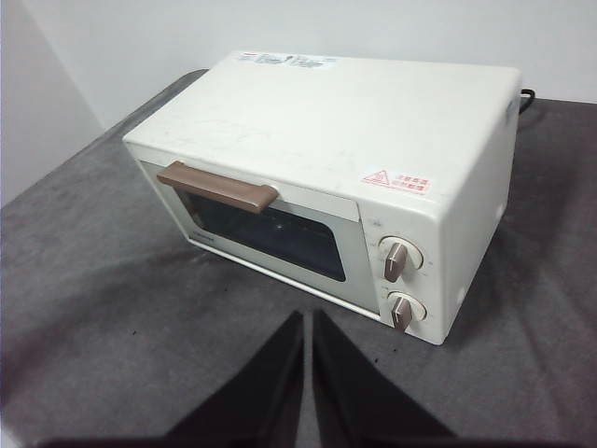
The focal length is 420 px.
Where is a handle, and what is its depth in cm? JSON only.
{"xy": [252, 198], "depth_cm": 35.9}
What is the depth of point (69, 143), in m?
1.283
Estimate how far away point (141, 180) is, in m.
0.775
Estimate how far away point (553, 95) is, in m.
0.667
